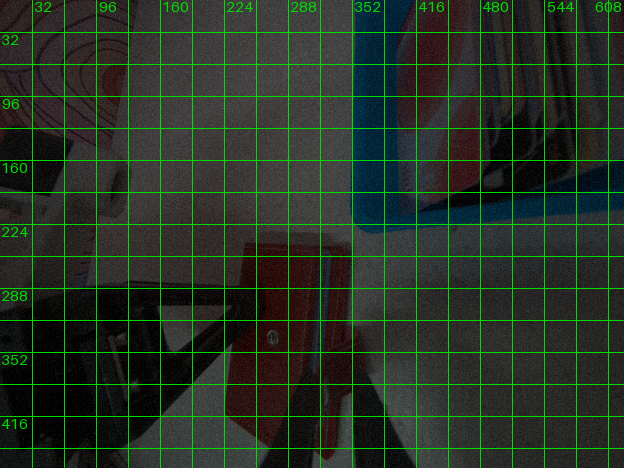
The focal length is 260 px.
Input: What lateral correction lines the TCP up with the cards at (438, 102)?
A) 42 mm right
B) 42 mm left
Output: A
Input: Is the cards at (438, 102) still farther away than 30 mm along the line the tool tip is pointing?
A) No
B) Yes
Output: B
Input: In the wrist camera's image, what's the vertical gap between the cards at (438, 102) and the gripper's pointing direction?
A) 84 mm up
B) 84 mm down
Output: A
